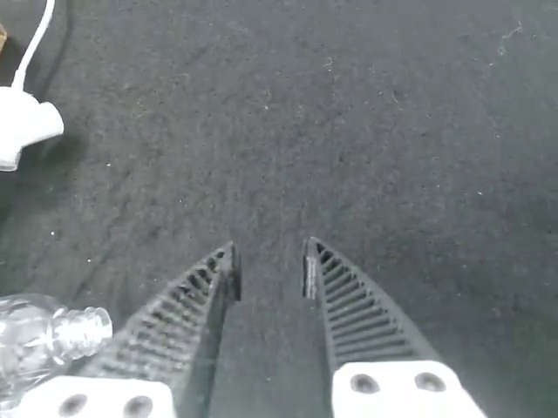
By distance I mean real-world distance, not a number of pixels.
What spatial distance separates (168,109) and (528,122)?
20.3 centimetres

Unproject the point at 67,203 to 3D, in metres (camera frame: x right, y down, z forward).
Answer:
(-0.116, -0.003, 0.210)

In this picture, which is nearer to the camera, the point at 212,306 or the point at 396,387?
the point at 396,387

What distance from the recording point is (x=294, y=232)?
19.9 centimetres

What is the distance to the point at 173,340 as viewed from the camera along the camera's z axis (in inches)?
3.75

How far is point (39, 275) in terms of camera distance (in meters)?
0.196

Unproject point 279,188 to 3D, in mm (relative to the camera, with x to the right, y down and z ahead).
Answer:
(-4, -11, 209)

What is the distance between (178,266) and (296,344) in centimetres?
6.9

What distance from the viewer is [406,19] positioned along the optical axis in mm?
248

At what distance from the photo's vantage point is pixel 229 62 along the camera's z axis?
24.1 cm

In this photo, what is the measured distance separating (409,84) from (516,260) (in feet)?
0.370

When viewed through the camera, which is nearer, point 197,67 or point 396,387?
point 396,387

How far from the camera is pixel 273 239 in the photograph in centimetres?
19.8

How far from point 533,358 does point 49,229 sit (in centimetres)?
24.1

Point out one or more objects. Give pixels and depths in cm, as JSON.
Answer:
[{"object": "black table", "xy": [392, 131], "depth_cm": 21.9}]

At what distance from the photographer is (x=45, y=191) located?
0.700ft

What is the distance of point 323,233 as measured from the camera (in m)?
0.199

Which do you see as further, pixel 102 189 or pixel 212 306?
pixel 102 189
